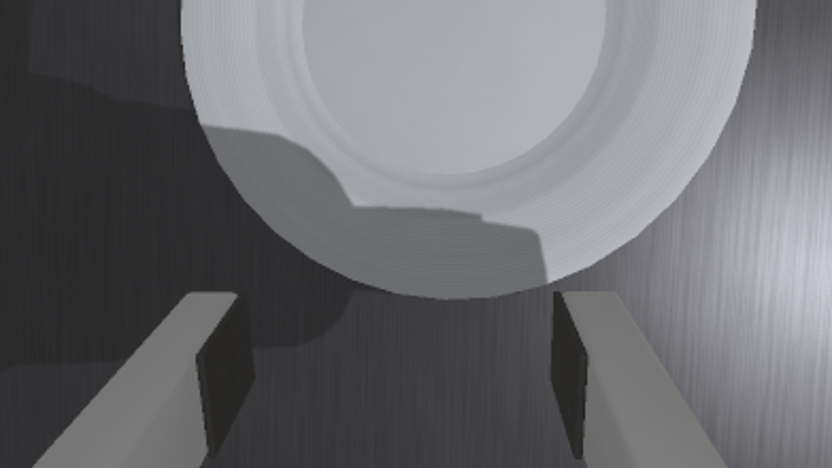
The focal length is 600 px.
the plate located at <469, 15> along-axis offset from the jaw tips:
2.5 inches.
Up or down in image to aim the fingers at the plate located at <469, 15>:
Up.
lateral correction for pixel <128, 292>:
Left.
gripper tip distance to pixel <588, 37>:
4.0 inches.
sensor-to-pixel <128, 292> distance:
8.8 inches.
